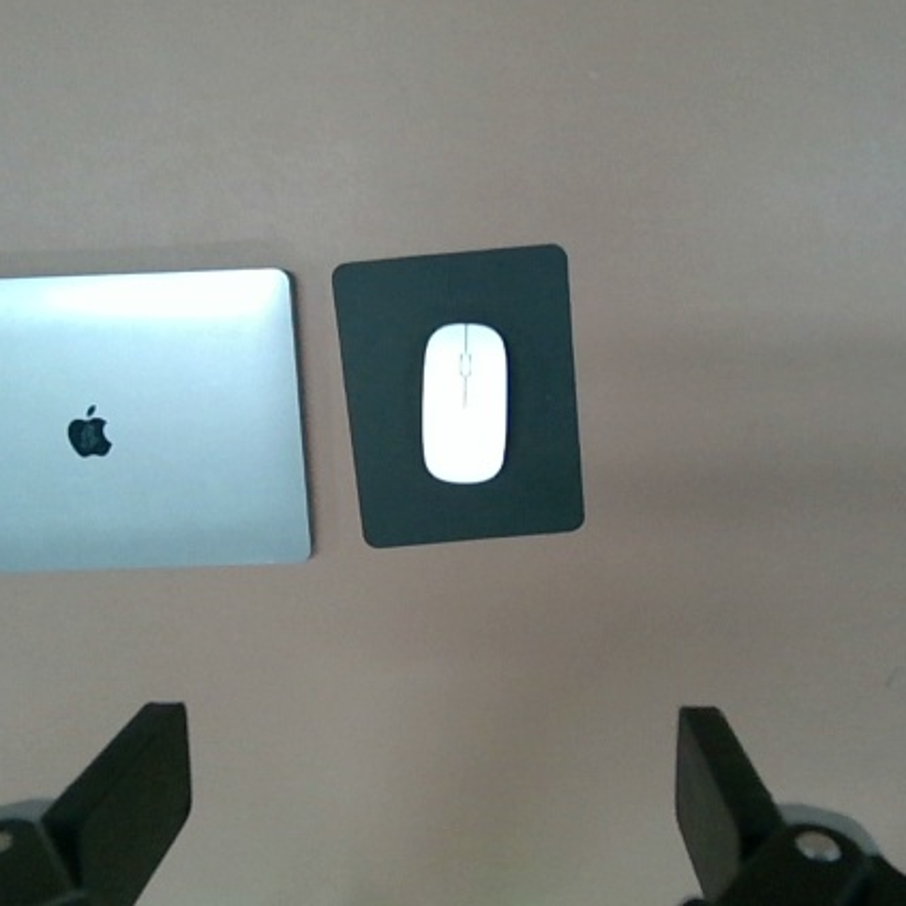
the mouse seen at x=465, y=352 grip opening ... 5.7cm
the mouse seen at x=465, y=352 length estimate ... 11.1cm
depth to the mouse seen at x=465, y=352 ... 56.7cm
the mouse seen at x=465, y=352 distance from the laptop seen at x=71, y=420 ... 28.3cm
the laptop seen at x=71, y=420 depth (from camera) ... 58.4cm
